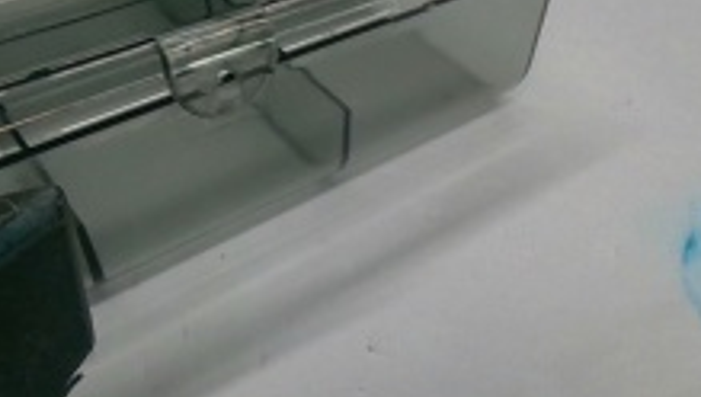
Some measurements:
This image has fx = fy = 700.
[request] The latch at <216, 68> is how far from the camera?
(A) 56 mm (B) 123 mm (C) 270 mm
[reply] (B)
[request] Depth difference? the point at <696, 94> vs. the point at <24, 321>.
(A) 185 mm (B) 132 mm
[reply] (B)
[request] How much distance lies between the latch at <216, 68> and the point at <638, 315>, point to point?
(A) 103 mm (B) 167 mm (C) 441 mm (D) 271 mm
[reply] (A)
